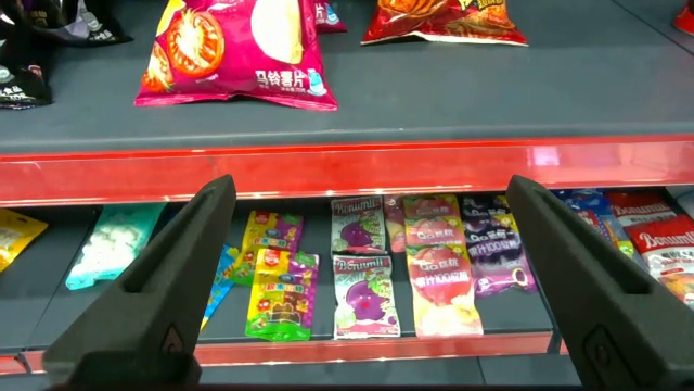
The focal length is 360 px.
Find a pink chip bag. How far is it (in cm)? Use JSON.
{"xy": [233, 49], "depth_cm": 26.2}
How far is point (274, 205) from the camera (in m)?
0.756
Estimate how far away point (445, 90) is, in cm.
31.0
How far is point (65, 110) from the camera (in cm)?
30.3
